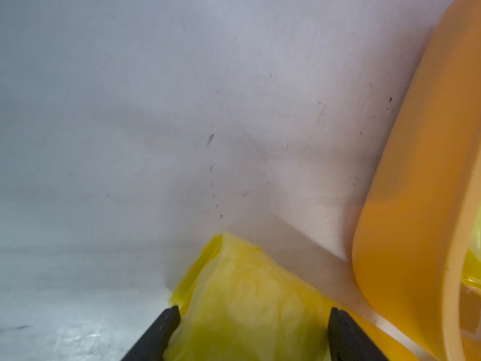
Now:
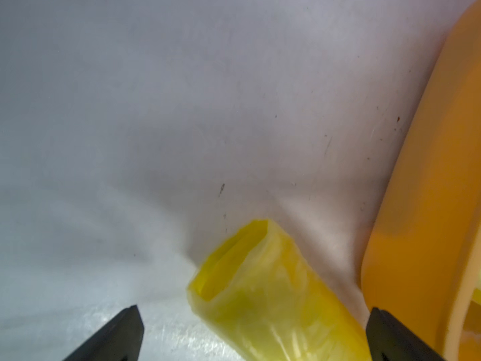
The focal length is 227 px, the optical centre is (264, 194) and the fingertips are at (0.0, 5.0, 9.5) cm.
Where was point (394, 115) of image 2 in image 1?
[387, 95]
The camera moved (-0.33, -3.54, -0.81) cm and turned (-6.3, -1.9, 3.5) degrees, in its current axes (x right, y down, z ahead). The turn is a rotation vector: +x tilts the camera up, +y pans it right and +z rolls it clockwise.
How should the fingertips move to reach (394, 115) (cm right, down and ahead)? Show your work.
Match in image 1: (387, 95)
Lens distortion: small
Corrected for the turn = (387, 95) rotated by (6.3, 1.9, -3.5) degrees = (397, 53)
Shift in y = 53 − 115 = -62 px
Pixels from centre = 53 − 194 = -141 px
Depth = (focal length × move down − pixels from centre × move ahead) ÷ shift = (227 × (-3.54) − (-141) × (-0.81)) ÷ (-62) = (-803.58 − 114.21) ÷ (-62) = -917.79 ÷ (-62) = 14.8 cm
Right of the camera ≈ 8.5 cm
Down from the camera ≈ -4.8 cm
Offset = (right, down, depth) − fingertips = (8.5, -4.8, 14.8) − (0.0, 5.0, 9.5) = (8.5, -9.8, 5.3) cm
Between the fingers? no
